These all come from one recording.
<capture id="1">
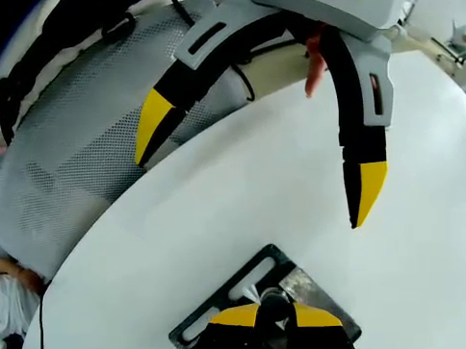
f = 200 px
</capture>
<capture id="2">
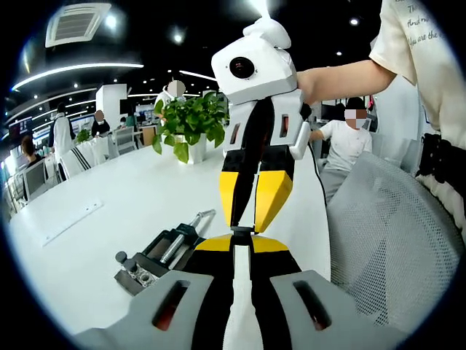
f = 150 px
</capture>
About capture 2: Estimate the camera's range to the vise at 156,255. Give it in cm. Around 18.1 cm.
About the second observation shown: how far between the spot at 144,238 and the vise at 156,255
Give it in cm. 8.8 cm
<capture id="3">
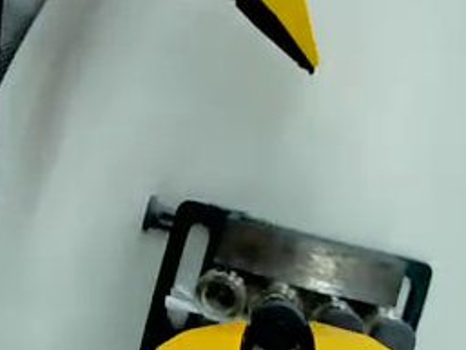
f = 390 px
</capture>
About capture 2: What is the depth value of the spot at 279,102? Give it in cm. The depth is 13.0 cm.
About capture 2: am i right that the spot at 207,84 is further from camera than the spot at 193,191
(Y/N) Y.
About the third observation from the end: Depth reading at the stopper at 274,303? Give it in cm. 10.0 cm, roughly.
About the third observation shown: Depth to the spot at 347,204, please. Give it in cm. 19.4 cm.
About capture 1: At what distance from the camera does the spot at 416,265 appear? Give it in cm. Estimated at 14.2 cm.
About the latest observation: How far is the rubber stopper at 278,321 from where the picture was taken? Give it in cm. I'd say 12.4 cm.
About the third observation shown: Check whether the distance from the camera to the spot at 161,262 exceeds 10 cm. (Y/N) Y.
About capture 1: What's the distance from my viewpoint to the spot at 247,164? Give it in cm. 22.2 cm or so.
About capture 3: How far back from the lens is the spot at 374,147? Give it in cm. That's 19.6 cm.
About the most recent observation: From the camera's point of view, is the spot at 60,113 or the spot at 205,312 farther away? The spot at 60,113 is deeper.
